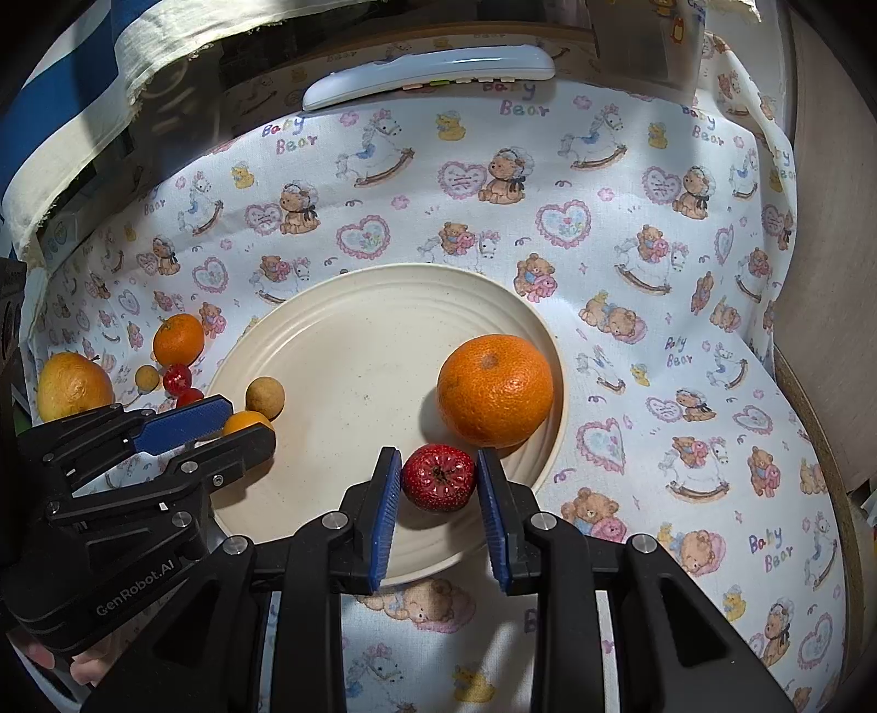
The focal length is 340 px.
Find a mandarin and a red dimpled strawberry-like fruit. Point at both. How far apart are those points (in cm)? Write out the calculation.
Mandarin: at (495, 389), depth ~ 12.6 cm
Red dimpled strawberry-like fruit: at (439, 477), depth ~ 11.5 cm
Difference in the image plane ~ 3.7 cm
Depth difference = 12.6 - 11.5 = 1.1 cm
Distance = sqrt(difference in the image plane**2 + depth difference**2) = sqrt(3.7**2 + 1.1**2) = 3.9 cm
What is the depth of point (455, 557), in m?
0.100
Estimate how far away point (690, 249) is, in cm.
16.9
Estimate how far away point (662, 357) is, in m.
0.203
